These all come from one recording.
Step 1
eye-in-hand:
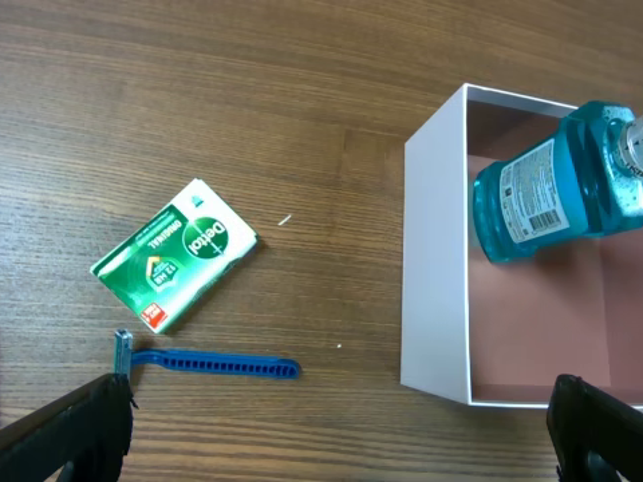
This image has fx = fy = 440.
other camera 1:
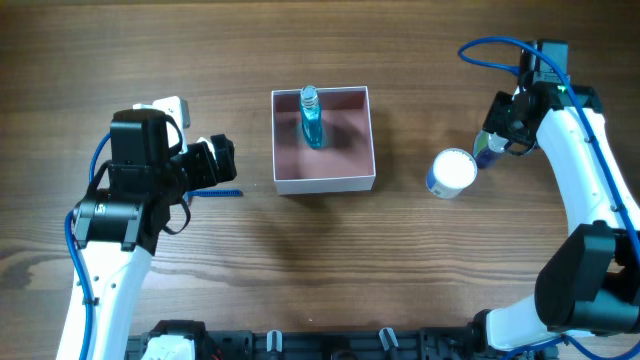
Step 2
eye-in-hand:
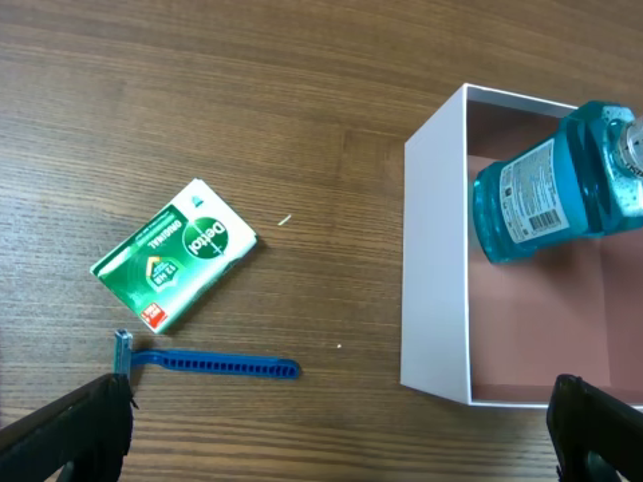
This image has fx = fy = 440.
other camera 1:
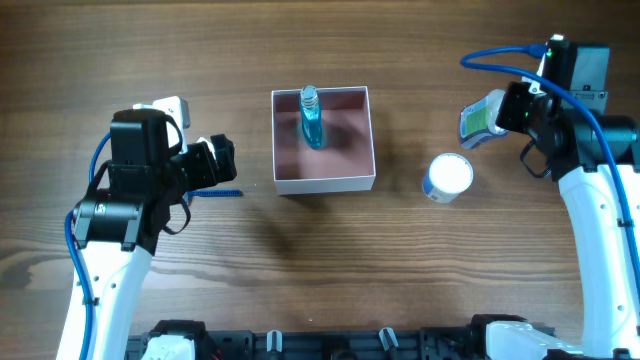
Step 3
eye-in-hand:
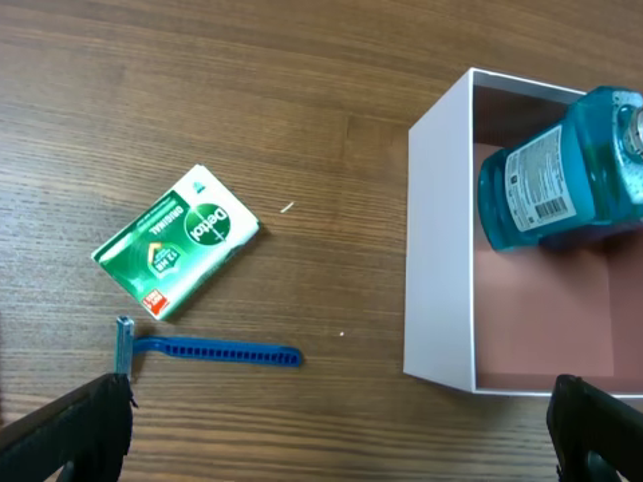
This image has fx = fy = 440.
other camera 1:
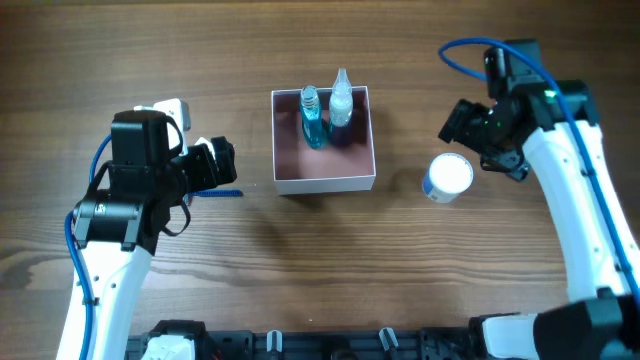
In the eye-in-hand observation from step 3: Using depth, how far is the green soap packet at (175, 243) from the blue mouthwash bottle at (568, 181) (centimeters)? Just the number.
23.7
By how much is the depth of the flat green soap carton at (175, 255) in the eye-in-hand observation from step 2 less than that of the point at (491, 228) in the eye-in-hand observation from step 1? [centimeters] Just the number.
5.2
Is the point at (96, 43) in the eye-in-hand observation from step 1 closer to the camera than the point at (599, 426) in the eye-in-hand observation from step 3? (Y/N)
N
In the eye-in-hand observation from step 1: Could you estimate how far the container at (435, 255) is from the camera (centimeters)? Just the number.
27.5
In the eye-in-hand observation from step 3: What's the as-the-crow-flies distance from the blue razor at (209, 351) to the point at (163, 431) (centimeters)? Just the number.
5.5
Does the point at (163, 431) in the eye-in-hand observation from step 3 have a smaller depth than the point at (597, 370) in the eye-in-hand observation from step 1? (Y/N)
Y
